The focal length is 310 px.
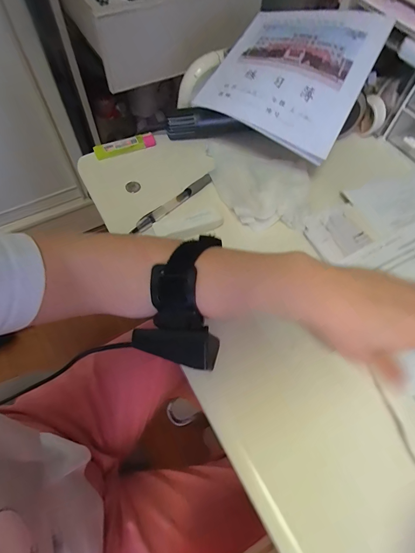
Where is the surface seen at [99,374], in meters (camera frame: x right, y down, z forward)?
(-0.185, 0.168, 0.527)

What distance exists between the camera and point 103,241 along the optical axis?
257 millimetres

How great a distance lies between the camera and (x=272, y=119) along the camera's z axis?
34.3 cm

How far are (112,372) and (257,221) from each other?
1.202 feet

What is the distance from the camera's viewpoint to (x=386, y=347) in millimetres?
224

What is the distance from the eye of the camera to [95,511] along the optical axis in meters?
0.417

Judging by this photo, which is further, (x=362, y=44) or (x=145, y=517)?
(x=145, y=517)

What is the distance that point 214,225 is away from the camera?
35.3cm

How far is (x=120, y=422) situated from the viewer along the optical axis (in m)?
0.501

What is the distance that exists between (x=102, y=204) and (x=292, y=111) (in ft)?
1.100

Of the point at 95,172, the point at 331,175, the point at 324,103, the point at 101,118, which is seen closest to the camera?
the point at 324,103

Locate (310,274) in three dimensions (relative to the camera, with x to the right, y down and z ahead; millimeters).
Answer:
(72, -1, 217)

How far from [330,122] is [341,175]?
84 millimetres

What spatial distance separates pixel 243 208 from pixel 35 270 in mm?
217

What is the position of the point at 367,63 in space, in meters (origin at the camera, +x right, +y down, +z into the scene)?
(0.180, -0.239, 0.345)

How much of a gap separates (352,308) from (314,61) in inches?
11.76

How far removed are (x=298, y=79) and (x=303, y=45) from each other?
0.048 metres

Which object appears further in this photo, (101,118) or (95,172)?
(101,118)

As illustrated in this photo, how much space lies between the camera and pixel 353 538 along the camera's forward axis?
250 millimetres

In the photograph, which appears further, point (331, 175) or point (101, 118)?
point (101, 118)

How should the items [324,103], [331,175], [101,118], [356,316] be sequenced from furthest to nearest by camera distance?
[101,118]
[331,175]
[324,103]
[356,316]

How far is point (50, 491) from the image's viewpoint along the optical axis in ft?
1.213

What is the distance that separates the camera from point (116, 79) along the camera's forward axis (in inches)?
25.15
